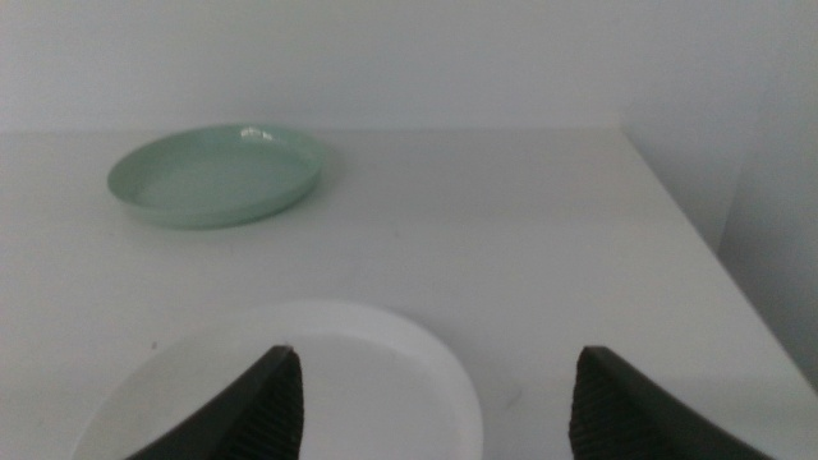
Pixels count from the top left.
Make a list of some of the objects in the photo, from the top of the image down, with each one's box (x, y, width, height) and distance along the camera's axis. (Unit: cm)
green plate: [107, 124, 218, 103], 54.4 cm
white plate: [73, 302, 410, 158], 30.8 cm

